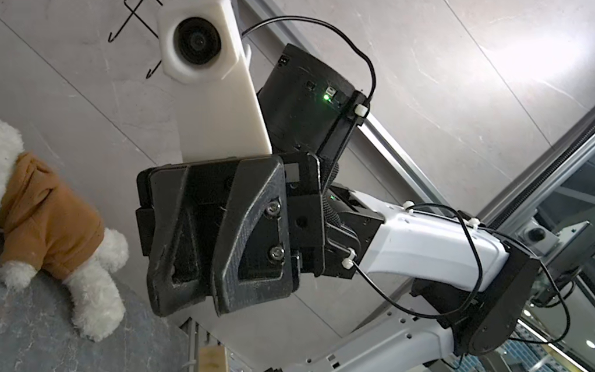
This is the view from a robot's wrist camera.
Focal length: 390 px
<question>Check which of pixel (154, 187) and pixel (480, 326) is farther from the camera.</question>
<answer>pixel (480, 326)</answer>
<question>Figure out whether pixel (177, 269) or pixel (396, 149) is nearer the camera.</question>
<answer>pixel (177, 269)</answer>
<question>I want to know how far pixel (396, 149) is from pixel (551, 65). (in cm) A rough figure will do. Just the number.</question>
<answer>29</answer>
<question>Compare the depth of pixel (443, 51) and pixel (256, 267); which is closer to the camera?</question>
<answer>pixel (256, 267)</answer>
